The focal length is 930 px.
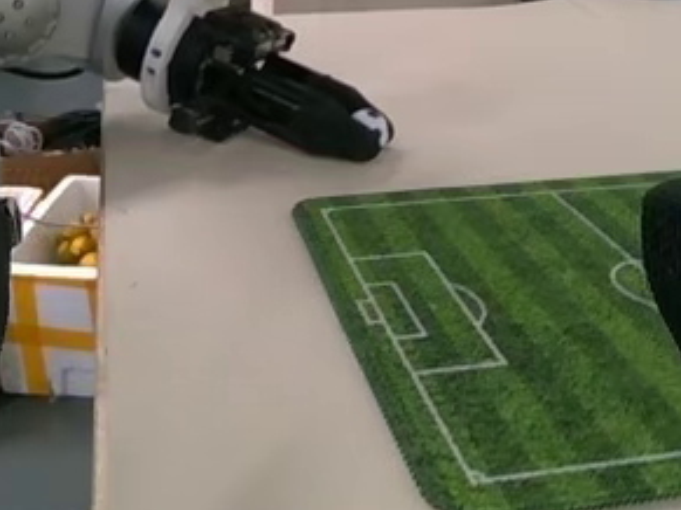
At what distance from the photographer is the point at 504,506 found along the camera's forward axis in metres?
0.228

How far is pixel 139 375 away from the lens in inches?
10.95

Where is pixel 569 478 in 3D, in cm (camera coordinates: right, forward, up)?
(5.7, 23.8, -5.5)

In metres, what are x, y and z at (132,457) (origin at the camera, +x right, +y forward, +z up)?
(-0.055, 0.245, -0.053)

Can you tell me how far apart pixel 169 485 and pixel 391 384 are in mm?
72

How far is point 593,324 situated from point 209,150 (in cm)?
21.7

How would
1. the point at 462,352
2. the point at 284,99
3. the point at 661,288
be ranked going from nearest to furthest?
the point at 661,288 → the point at 462,352 → the point at 284,99

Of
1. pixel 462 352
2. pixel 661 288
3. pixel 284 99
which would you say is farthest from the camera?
pixel 284 99

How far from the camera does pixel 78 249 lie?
1502 millimetres

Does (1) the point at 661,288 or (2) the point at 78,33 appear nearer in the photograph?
(1) the point at 661,288

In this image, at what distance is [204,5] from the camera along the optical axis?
44.0 cm

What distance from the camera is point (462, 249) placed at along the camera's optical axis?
35.4 cm

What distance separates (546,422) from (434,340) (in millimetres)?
50

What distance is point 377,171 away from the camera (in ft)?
1.400

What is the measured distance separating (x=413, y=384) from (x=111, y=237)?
149 millimetres

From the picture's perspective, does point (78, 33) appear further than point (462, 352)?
Yes

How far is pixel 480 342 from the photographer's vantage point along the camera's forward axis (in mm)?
295

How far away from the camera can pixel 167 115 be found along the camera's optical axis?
0.492 metres

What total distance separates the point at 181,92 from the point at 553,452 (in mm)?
273

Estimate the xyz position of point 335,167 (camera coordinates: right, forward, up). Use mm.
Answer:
(-2, 432, 42)

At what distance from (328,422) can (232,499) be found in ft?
0.130

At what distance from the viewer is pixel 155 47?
442 millimetres
